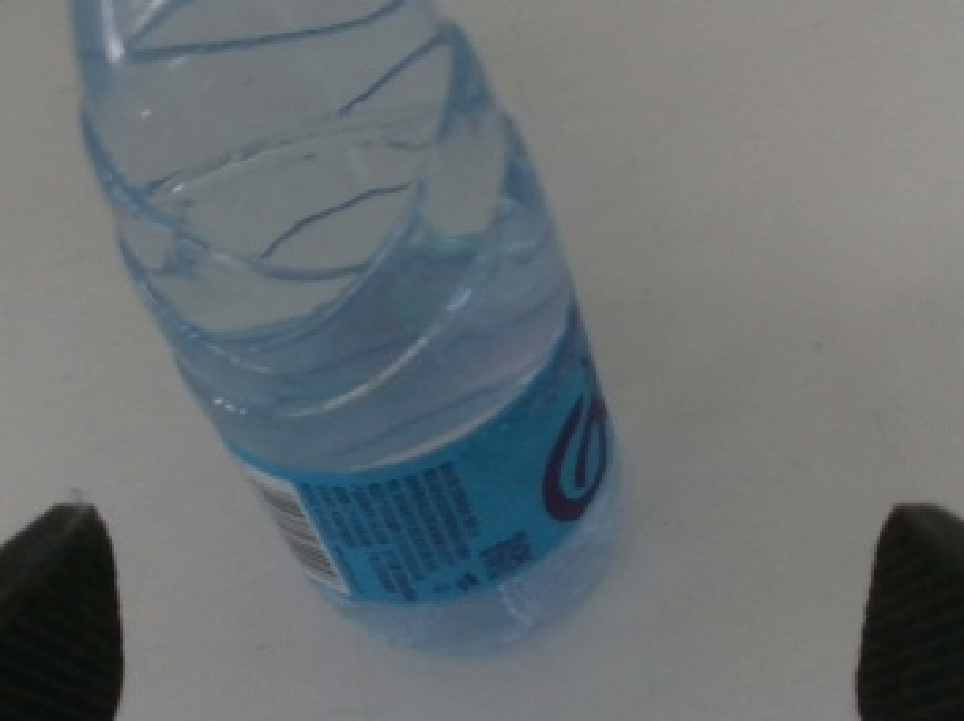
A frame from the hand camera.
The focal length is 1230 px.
How much should the claw move across and up or down to aim at the bottle (centimetres)?
Slide 1.7 cm to the left and 1.7 cm up.
Ignoring left-right and up-down, how far ahead of the fingers along the gripper's pointing direction is the bottle (centimetres)?
Approx. 5.0 cm.
